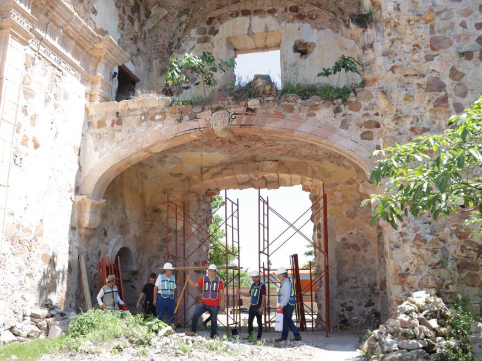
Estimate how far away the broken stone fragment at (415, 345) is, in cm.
509.8
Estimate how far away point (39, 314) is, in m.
7.21
